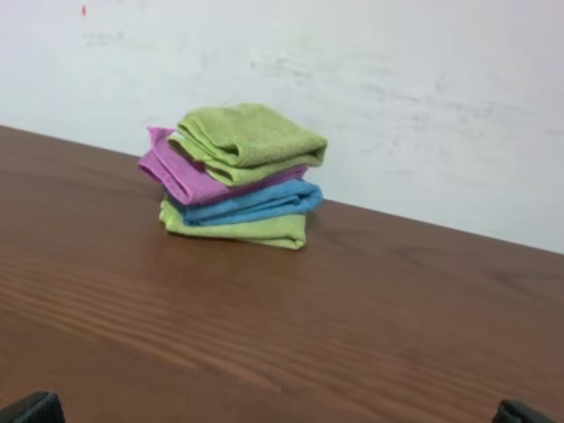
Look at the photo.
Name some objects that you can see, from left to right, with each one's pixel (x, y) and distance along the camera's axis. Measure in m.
folded cloth: [185, 180]; 0.445 m
folded cloth: [245, 144]; 0.459 m
folded cloth: [287, 232]; 0.487 m
folded cloth: [290, 196]; 0.497 m

